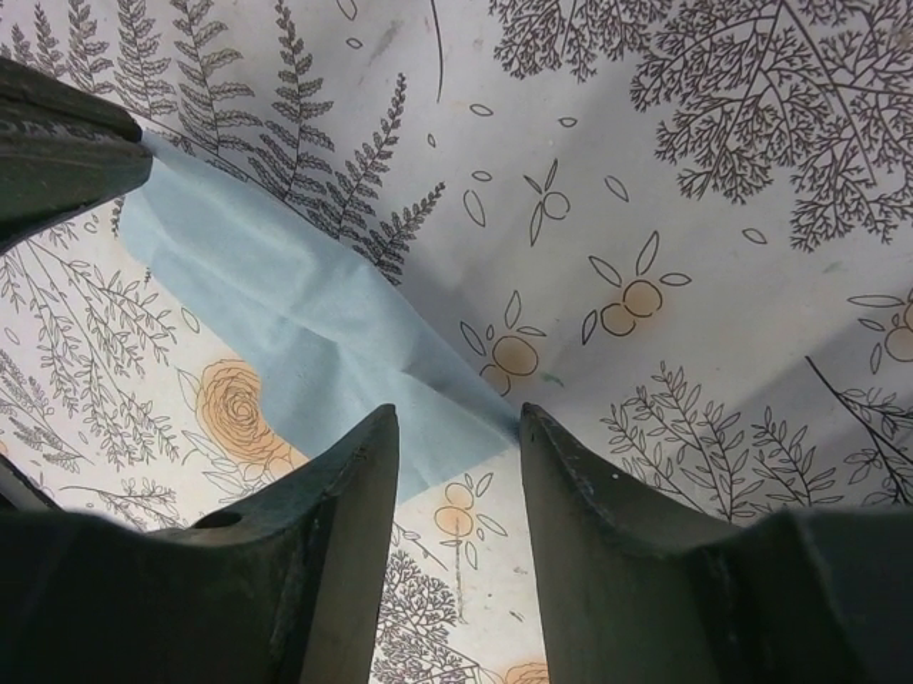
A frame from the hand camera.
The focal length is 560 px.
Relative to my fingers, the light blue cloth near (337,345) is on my left.
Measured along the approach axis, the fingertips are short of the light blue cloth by 2.5 centimeters.
